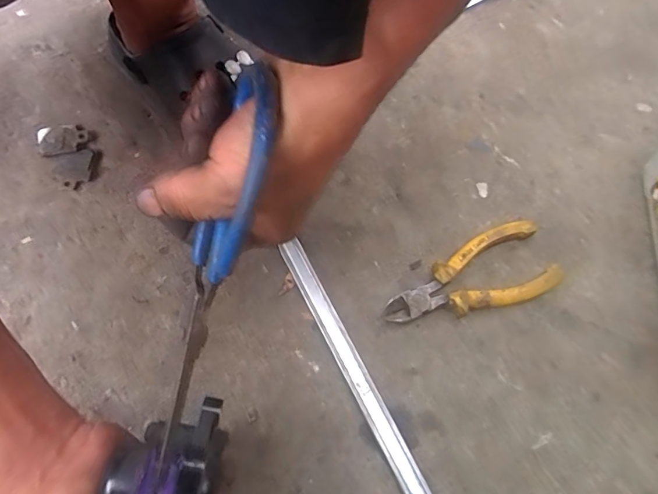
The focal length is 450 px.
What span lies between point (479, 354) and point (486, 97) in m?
0.25

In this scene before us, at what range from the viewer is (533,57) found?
0.47 m

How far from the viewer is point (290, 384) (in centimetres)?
33.3

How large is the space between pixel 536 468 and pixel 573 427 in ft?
0.13

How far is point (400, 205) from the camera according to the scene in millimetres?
390

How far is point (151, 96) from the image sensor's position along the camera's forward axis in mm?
424

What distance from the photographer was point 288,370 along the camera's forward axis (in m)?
0.34

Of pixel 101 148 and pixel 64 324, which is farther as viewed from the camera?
pixel 101 148

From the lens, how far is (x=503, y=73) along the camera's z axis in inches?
18.15

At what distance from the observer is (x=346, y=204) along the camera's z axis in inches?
15.39

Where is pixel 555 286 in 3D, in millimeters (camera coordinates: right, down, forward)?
(182, 32, 365)

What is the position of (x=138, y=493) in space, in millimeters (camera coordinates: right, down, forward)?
(-95, 123, 227)

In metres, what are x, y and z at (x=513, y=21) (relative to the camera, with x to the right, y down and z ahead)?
(0.204, -0.249, 0.502)

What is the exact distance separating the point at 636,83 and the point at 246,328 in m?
0.46

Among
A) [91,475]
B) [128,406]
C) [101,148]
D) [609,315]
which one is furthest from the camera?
[101,148]

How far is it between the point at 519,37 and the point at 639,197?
0.21 meters

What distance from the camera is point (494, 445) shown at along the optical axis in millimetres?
322

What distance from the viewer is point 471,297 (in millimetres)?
346

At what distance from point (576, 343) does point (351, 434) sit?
187 millimetres

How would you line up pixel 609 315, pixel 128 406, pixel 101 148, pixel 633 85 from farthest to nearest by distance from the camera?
1. pixel 633 85
2. pixel 101 148
3. pixel 609 315
4. pixel 128 406

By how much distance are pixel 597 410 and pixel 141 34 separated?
0.44m

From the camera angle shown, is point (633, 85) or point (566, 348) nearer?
point (566, 348)

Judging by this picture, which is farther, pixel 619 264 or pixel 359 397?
pixel 619 264
